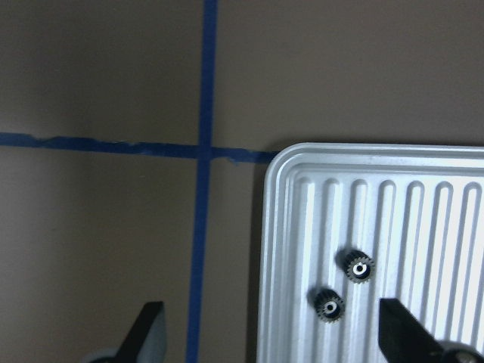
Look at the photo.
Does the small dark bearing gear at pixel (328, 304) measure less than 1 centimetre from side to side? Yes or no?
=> no
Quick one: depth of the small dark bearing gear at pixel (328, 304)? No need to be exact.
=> about 26 centimetres
